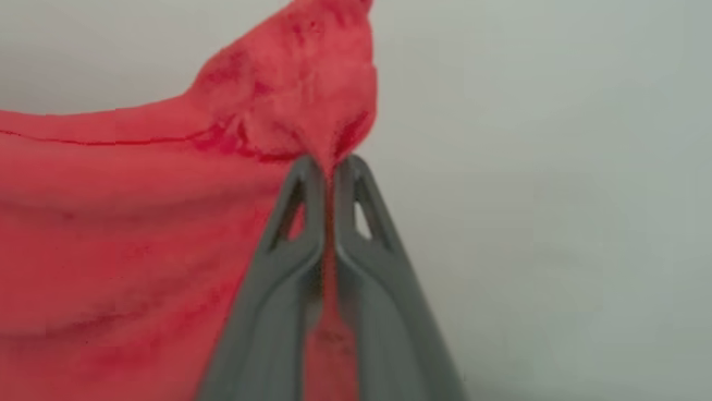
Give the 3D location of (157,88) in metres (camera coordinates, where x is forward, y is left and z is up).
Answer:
(0.285, 0.111, 0.062)

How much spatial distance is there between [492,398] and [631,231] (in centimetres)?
19.6

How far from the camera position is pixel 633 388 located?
1.383ft

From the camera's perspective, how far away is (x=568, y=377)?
42.0cm

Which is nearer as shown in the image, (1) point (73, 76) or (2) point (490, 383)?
(1) point (73, 76)

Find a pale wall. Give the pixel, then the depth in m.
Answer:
(663, 81), 0.259 m

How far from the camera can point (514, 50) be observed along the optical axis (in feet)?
0.84

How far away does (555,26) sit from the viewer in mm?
246

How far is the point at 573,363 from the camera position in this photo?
0.41 m

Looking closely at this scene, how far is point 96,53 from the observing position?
0.27 m

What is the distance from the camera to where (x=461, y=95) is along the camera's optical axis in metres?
0.27

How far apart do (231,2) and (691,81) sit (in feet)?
0.74

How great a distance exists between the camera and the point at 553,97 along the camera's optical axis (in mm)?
270

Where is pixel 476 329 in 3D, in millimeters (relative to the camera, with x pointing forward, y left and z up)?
(394, -84, -90)

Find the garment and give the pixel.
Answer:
(9,234)

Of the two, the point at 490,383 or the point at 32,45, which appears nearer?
the point at 32,45

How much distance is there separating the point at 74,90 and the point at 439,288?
10.24 inches

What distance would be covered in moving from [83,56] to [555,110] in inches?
9.98

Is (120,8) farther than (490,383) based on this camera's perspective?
No
